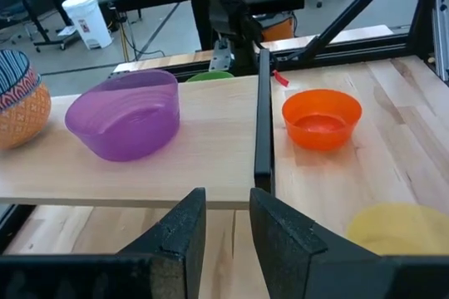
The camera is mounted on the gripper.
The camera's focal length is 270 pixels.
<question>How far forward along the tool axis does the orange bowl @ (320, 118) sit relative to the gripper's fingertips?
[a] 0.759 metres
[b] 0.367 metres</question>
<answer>b</answer>
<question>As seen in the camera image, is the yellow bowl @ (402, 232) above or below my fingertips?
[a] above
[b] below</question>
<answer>b</answer>
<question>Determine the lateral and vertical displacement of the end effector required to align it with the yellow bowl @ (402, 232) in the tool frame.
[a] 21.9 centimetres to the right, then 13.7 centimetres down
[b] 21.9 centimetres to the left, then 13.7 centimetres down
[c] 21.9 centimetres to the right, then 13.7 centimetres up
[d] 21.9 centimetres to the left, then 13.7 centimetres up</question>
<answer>a</answer>
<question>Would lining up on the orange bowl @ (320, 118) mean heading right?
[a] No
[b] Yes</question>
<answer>b</answer>
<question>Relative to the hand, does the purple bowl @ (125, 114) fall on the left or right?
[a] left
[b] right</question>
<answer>a</answer>
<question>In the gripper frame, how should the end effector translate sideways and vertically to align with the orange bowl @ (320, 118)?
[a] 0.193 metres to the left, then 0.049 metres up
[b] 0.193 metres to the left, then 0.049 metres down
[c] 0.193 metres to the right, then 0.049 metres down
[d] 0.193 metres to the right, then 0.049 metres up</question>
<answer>c</answer>
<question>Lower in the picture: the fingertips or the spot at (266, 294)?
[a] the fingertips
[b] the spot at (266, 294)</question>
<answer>b</answer>
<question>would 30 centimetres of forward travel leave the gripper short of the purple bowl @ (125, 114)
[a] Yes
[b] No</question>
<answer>b</answer>
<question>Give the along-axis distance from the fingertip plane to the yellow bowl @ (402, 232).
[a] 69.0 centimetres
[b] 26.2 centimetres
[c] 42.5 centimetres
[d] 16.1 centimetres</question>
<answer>d</answer>
